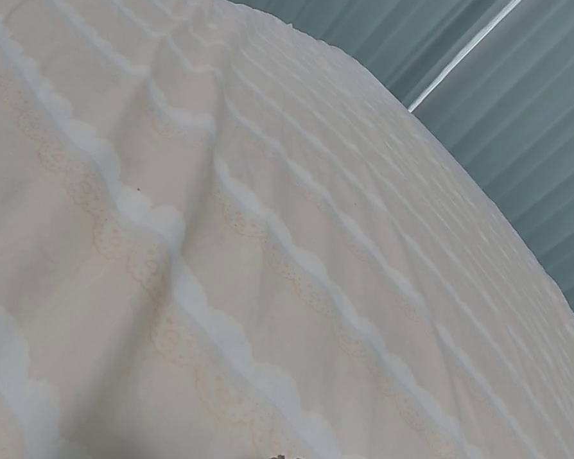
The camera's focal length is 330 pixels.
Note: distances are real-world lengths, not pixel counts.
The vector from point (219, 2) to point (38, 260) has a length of 61 cm.
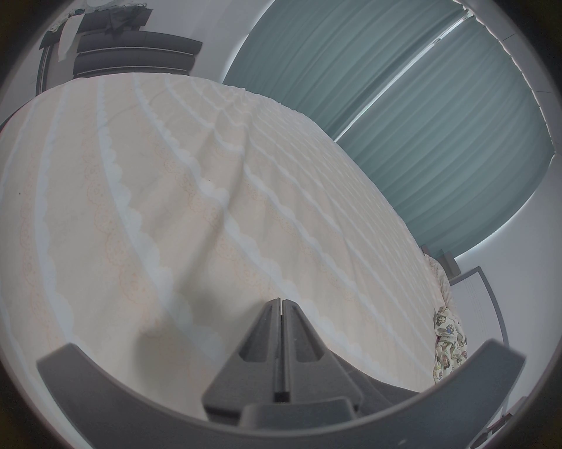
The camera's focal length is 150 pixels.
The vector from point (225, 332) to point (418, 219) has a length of 177 cm.
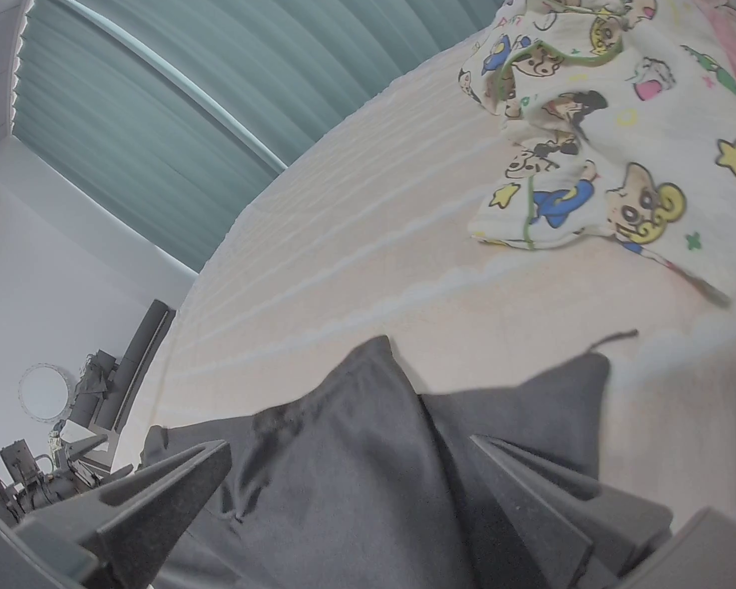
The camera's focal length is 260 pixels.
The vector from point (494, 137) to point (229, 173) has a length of 175 cm.
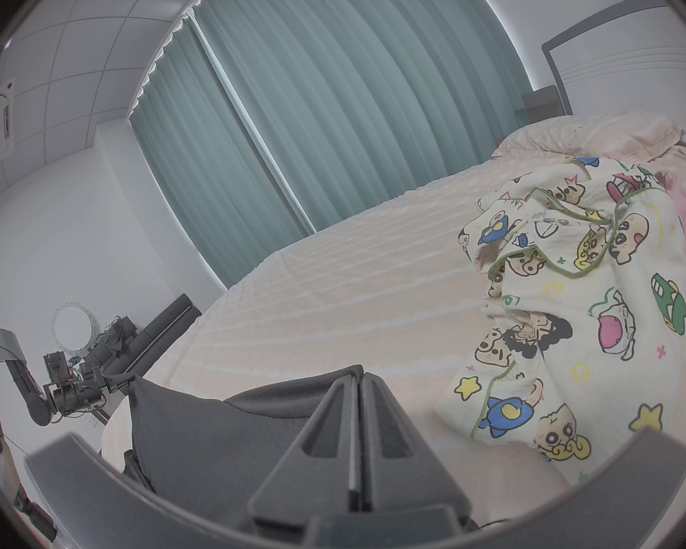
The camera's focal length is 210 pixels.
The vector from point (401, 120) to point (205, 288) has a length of 260 cm.
